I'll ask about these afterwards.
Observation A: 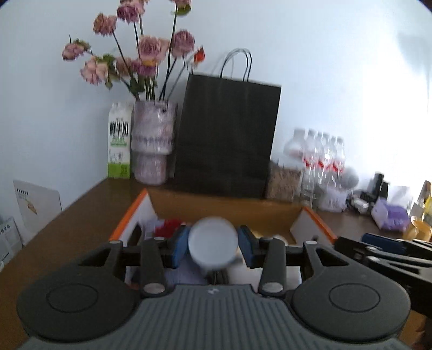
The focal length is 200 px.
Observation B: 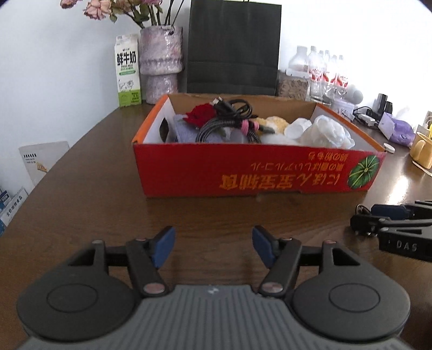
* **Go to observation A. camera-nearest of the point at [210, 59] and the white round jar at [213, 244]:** white round jar at [213, 244]
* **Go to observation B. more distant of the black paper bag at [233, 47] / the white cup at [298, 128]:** black paper bag
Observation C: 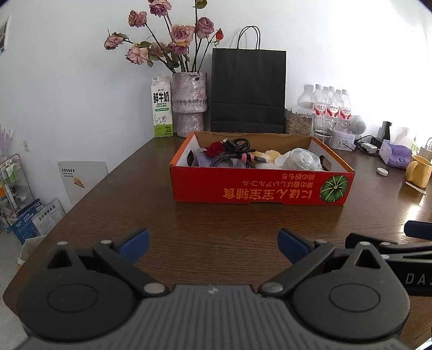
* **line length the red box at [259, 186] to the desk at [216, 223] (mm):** 94
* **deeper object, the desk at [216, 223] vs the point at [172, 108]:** point at [172, 108]
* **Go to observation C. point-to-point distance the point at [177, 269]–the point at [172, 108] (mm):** 607
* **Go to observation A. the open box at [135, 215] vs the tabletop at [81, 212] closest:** open box
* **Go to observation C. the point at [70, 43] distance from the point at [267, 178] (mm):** 1147
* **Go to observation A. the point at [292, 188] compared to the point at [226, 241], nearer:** point at [226, 241]
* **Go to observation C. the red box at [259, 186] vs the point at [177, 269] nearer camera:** point at [177, 269]
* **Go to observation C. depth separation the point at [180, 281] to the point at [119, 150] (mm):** 708
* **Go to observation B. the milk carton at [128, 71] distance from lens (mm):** 506
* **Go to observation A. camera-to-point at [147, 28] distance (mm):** 504
